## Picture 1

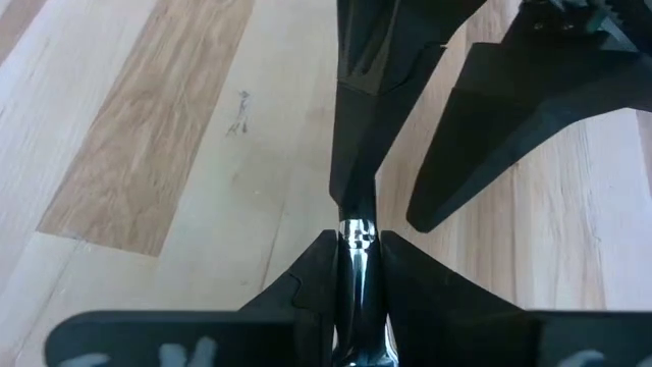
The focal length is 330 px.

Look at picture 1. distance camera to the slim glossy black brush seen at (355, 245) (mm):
90
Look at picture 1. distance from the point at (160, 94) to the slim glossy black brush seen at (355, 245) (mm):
119
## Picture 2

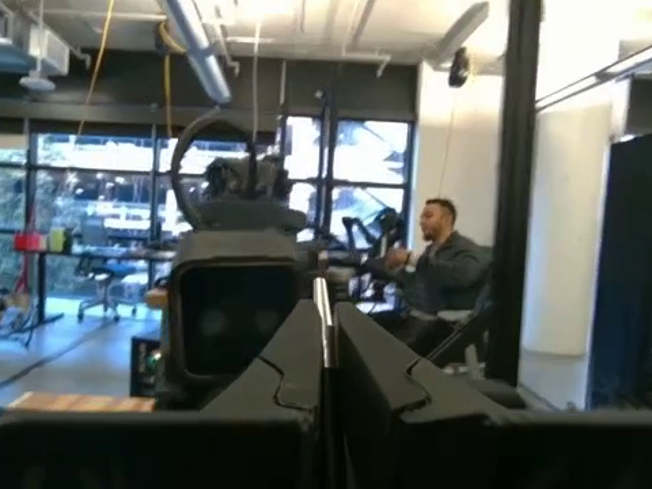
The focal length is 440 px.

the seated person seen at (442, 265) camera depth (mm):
2255
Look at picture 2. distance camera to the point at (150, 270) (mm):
3933
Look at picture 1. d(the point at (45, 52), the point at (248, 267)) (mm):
131
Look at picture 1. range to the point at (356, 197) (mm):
96
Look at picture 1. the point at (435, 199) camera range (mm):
98
